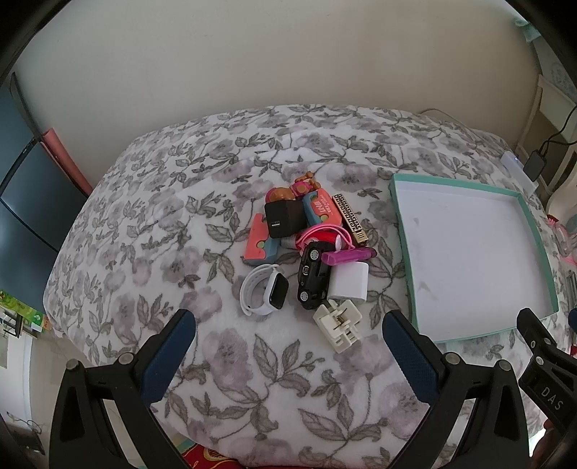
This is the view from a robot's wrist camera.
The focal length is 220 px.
Depth to the point at (416, 353), please.
Answer:
approx. 0.071 m
how far away is the point at (249, 228) from the camera in this shot
Answer:
approx. 0.319 m
quick check: the point at (413, 263) or the point at (366, 142) closer to cam?
Answer:
the point at (413, 263)
Please determine whether the point at (375, 129) is closer to the camera than the point at (290, 380).
Answer:
no
Camera-to-point at (202, 406) range?
Answer:
approx. 0.200 m
